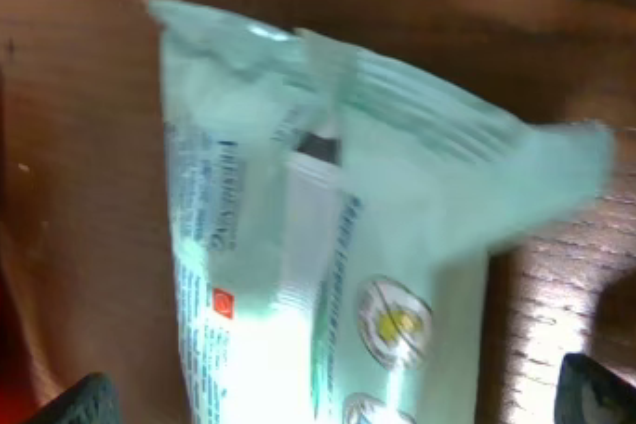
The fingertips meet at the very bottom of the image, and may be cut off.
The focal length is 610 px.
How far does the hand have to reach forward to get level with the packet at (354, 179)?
0.3 inches
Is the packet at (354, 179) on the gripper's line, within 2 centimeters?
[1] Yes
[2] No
2
